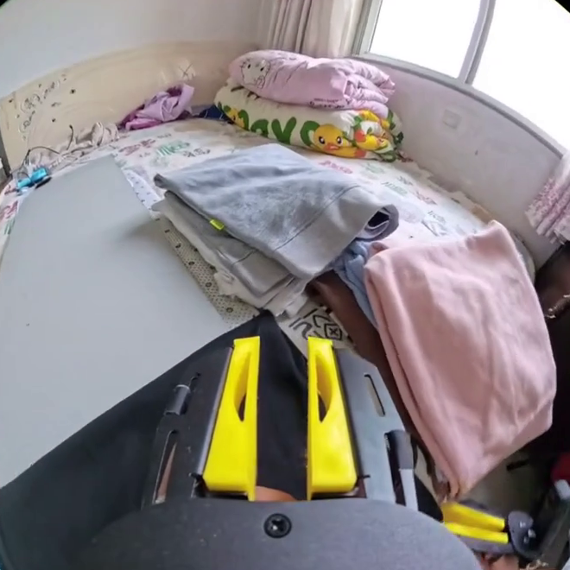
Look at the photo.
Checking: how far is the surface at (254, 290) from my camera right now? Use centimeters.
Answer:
37 cm
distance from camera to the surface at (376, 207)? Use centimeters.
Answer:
37 cm
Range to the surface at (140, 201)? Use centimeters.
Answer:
60 cm
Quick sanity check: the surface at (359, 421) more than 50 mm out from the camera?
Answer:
yes
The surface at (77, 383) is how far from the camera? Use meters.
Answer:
0.25 m
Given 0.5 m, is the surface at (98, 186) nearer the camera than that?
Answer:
no
